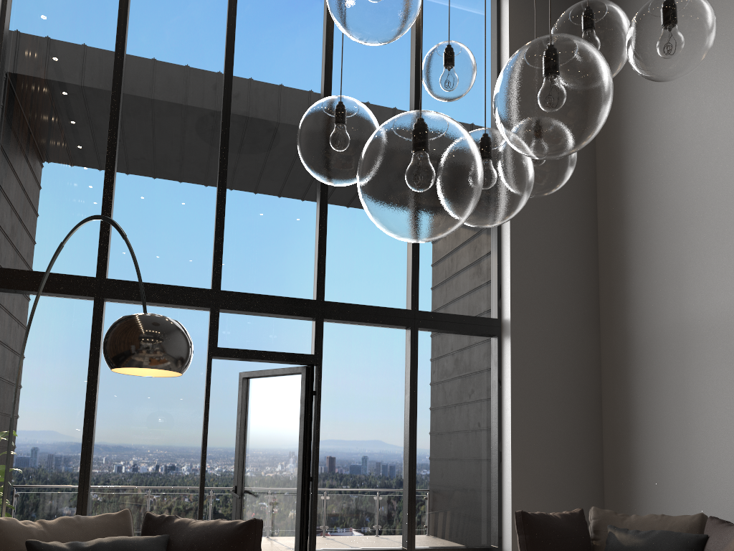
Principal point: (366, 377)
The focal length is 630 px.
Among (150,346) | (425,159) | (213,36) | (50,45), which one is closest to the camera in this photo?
(425,159)

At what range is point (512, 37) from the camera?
600cm

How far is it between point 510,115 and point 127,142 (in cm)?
460

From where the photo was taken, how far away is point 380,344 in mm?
5511

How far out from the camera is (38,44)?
493 cm

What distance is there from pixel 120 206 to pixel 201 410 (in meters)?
1.74

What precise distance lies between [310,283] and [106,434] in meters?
2.04

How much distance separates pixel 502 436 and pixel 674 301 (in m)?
1.80

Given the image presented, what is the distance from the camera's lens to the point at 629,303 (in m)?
5.56

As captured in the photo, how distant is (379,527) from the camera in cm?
531

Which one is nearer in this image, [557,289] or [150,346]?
[150,346]

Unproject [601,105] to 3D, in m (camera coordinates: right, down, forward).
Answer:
(0.46, -0.53, 1.22)

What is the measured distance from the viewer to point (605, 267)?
5.90 meters

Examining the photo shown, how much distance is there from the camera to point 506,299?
5.72m

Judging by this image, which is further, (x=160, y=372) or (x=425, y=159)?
(x=160, y=372)

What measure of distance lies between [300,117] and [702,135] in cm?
329

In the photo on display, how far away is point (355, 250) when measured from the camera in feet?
18.2

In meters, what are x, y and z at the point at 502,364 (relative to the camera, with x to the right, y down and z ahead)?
(1.23, -0.12, 5.72)

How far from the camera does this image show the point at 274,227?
5.34 metres

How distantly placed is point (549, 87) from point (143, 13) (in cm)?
521

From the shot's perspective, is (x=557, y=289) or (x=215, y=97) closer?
(x=215, y=97)

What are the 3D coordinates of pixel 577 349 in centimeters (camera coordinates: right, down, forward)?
(195, -27, 581)

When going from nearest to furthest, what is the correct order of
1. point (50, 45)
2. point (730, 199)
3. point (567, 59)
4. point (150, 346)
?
point (567, 59), point (150, 346), point (730, 199), point (50, 45)
